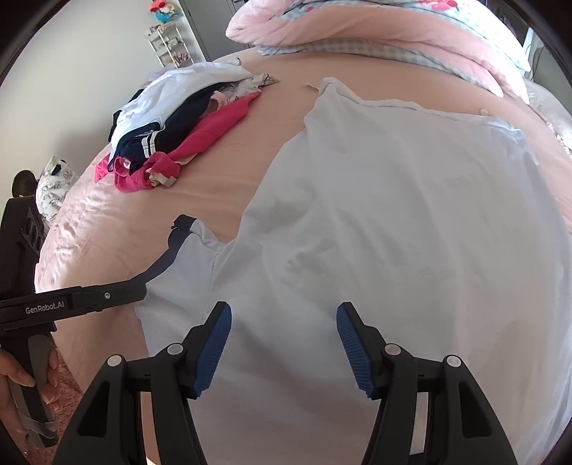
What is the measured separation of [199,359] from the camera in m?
0.070

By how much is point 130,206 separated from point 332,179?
0.278 m

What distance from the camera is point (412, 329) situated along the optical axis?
0.112 metres

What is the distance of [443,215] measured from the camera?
14.3cm

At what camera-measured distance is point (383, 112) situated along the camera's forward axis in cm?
23.7

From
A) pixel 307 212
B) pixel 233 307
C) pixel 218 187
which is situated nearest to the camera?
pixel 233 307

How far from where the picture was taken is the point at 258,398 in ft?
0.376

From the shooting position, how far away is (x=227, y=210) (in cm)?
20.6

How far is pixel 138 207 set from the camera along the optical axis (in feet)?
0.827

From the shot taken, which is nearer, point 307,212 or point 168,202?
point 307,212

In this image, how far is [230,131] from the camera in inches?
11.59

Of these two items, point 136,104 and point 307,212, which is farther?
point 136,104

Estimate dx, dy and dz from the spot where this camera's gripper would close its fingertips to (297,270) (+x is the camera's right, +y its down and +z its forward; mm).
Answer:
(7, -22, 18)

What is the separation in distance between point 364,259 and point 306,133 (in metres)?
0.170

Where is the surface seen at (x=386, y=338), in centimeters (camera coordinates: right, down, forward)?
(6.0, 5.4, 11.4)

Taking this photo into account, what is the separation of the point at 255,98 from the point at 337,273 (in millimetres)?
383

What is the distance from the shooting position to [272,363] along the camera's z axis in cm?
12.3

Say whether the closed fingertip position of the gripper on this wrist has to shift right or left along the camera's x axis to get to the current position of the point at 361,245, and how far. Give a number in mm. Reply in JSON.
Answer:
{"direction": "right", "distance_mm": 52}

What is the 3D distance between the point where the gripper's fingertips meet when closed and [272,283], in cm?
2.3

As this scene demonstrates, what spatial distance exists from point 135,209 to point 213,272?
0.625ft

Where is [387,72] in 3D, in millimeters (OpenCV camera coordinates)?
(230, -397, 340)

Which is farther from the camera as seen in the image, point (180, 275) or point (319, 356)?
point (180, 275)

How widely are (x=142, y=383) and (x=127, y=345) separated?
0.472 feet

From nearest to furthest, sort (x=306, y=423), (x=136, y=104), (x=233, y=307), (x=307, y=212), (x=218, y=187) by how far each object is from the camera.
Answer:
(x=306, y=423)
(x=233, y=307)
(x=307, y=212)
(x=218, y=187)
(x=136, y=104)

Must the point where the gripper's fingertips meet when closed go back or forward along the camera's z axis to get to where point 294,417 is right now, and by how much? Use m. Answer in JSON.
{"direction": "back", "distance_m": 0.025}

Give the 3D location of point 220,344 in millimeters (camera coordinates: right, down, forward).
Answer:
(-31, 46, 96)

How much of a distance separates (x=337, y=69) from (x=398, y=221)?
0.463m
